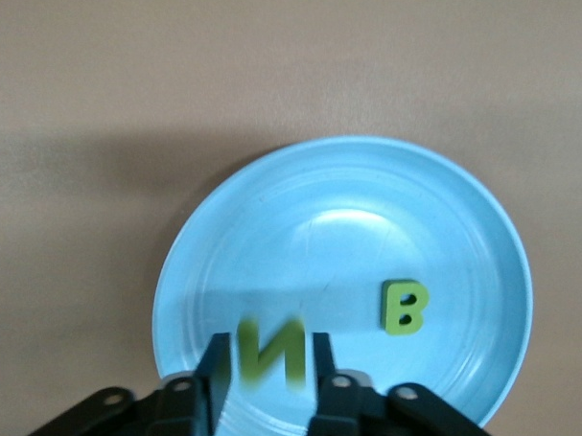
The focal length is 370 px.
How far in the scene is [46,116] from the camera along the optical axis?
18.3 centimetres

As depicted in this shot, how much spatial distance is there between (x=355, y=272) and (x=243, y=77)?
0.118 meters

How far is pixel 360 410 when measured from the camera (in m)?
0.104

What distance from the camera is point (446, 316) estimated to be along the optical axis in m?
0.209

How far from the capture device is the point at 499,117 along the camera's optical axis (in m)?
0.198

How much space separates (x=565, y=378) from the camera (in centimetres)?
23.0

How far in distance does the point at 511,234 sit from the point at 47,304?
0.800 ft

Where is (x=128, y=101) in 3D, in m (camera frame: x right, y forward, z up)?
(-0.081, 0.184, 0.058)

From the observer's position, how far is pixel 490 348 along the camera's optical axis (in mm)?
202

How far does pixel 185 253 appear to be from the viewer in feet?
0.597

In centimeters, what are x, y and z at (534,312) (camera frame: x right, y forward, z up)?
(14.7, 22.0, -5.7)

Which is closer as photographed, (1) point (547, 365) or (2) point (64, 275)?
(2) point (64, 275)

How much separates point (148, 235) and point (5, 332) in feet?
0.313

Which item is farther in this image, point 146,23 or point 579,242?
point 579,242

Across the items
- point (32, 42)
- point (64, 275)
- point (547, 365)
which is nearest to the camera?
point (32, 42)

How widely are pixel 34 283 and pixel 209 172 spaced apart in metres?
0.111

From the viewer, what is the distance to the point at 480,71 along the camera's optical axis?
0.193 m

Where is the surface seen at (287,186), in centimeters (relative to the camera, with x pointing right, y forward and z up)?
(-0.2, 18.8, 1.6)

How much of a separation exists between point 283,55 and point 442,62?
8.3cm

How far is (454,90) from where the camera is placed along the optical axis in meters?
0.194

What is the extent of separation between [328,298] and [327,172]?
0.228 ft

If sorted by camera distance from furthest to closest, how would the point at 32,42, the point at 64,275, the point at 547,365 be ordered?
the point at 547,365, the point at 64,275, the point at 32,42

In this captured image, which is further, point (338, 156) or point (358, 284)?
point (358, 284)
